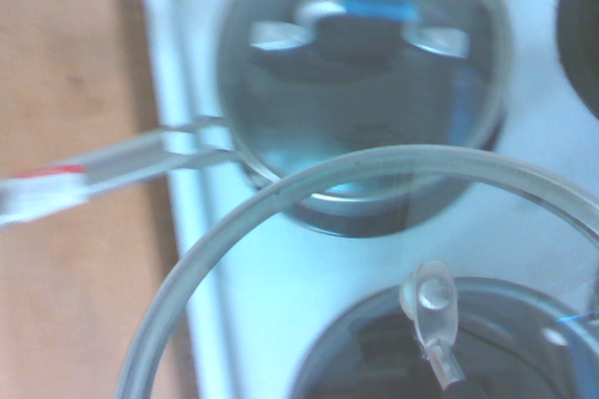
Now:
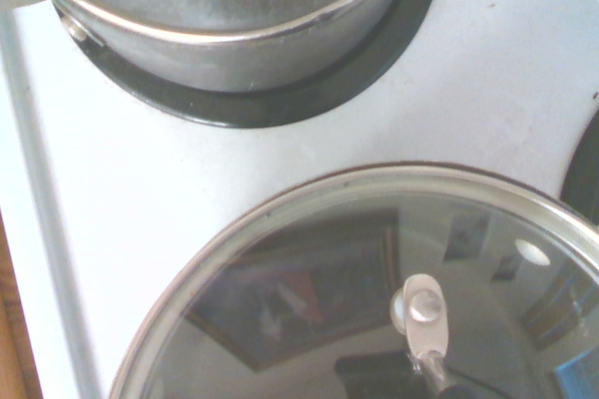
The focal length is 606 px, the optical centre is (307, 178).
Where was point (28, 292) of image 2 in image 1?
[202, 348]
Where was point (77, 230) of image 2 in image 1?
[236, 306]
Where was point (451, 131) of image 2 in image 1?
[509, 245]
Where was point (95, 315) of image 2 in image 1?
[246, 368]
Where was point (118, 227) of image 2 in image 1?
[264, 305]
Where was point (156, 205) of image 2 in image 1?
[291, 290]
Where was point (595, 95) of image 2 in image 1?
out of view
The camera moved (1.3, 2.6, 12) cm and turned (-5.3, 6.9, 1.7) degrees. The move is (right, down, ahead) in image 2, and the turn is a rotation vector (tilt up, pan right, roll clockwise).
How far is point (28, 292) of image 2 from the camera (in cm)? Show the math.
Match in image 1: (202, 348)
Lens distortion: small
Corrected for the turn = (202, 348) rotated by (5.3, -6.9, -1.7) degrees = (132, 297)
Shift in x = 132 - 28 = 104 px
Pixels from centre = 132 - 307 = -175 px
Depth = (focal length × move right - pixels from centre × move ahead) / shift = (606 × 1.3 - (-175) × 12) / 104 = (787.8 - (-2100)) / 104 = 2887.8 / 104 = 27.8 cm
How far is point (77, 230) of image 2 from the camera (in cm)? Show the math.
Match in image 1: (236, 306)
Lens distortion: small
Corrected for the turn = (236, 306) rotated by (5.3, -6.9, -1.7) degrees = (165, 254)
Shift in x = 165 - 77 = 88 px
Pixels from centre = 165 - 307 = -142 px
Depth = (focal length × move right - pixels from centre × move ahead) / shift = (606 × 1.3 - (-142) × 12) / 88 = (787.8 - (-1704)) / 88 = 2491.8 / 88 = 28.3 cm
